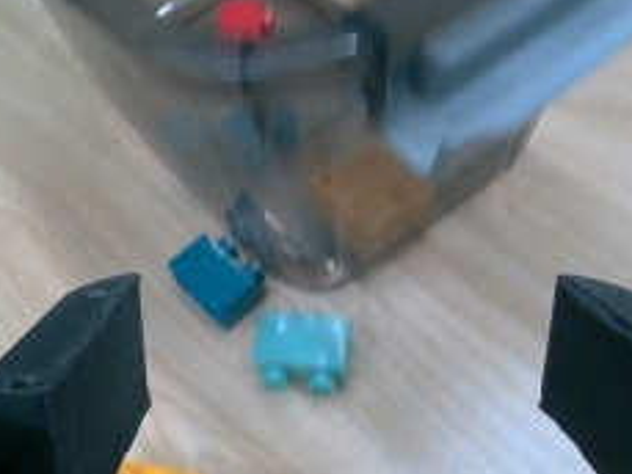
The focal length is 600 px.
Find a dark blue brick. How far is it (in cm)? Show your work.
Position in the image: (216, 276)
Endpoints: (187, 245), (250, 307)
Size in the image = √((250 - 187)² + (307 - 245)²) = 88 px
Actual size ≈ 3.4 cm
Distance from the camera = focal length × actual size / size in the image = 600 × 3.4 / 88 = 23.2 cm
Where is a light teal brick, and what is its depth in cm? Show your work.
Position in the image: (304, 348)
Endpoints: (254, 349), (347, 355)
Size in the image = √((347 - 254)² + (355 - 349)²) = 93 px
Actual size ≈ 3.1 cm
Distance from the camera = focal length × actual size / size in the image = 600 × 3.1 / 93 = 20.0 cm
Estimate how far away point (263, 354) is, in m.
0.202
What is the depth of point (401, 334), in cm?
21.5
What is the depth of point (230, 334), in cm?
22.3
